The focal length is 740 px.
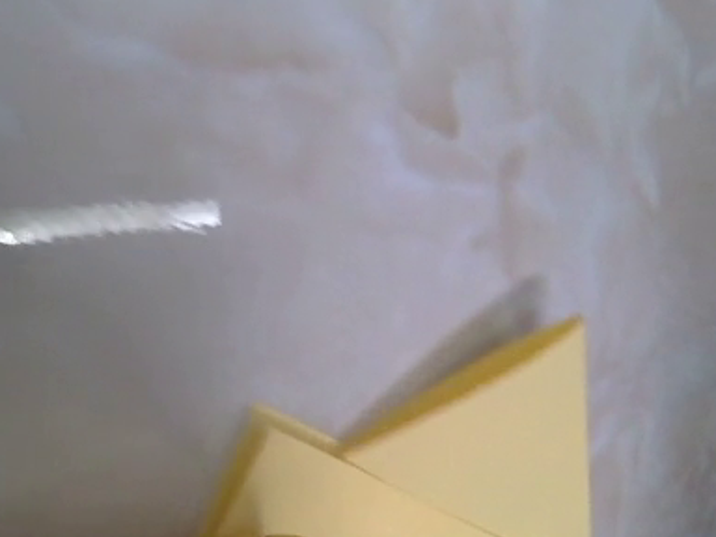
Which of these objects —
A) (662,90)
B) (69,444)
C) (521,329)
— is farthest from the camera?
(662,90)

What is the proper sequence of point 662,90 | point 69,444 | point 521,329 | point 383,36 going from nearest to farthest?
point 69,444
point 383,36
point 521,329
point 662,90

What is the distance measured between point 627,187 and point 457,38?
59 mm

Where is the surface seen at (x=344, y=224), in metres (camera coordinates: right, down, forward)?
(-0.002, -0.006, 0.098)

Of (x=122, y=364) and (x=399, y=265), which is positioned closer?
(x=122, y=364)

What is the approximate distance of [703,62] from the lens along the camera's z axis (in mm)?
170

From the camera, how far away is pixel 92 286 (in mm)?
73

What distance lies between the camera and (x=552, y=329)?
0.137m

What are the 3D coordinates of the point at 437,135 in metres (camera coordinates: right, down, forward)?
(0.011, -0.019, 0.109)

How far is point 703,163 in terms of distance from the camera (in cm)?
17.6

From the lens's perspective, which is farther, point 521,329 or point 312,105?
point 521,329

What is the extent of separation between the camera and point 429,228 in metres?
0.110

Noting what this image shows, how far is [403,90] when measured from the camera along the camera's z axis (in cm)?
10.3

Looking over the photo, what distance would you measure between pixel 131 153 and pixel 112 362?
0.87 inches

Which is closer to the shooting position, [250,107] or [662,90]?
[250,107]

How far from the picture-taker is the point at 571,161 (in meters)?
0.136

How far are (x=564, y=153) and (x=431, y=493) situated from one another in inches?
2.47

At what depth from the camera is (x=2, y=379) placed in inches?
2.63

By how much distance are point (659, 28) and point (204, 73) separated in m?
0.108

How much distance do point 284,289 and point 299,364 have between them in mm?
10

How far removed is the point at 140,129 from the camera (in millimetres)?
75

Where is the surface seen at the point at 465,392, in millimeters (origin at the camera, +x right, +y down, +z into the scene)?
(16, 19, 117)
